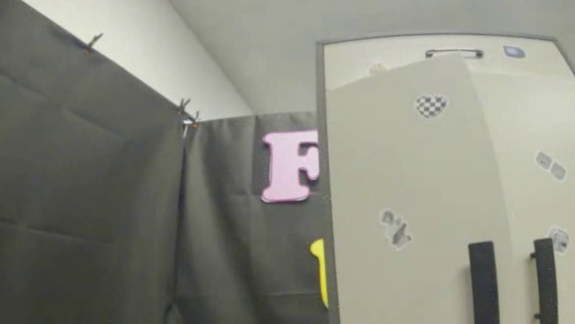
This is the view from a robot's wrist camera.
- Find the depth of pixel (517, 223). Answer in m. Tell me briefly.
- Seen from the camera, pixel (517, 223) lies at a depth of 0.321 meters.
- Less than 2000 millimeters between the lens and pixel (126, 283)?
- yes
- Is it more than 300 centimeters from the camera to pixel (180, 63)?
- no
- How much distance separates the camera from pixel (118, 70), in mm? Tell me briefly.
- The depth of pixel (118, 70) is 1050 millimeters.
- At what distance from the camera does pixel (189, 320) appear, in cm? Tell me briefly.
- Pixel (189, 320) sits 88.9 centimeters from the camera.
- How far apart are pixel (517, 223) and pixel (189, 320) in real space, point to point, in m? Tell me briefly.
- Taking depth into account, pixel (517, 223) and pixel (189, 320) are 0.985 meters apart.
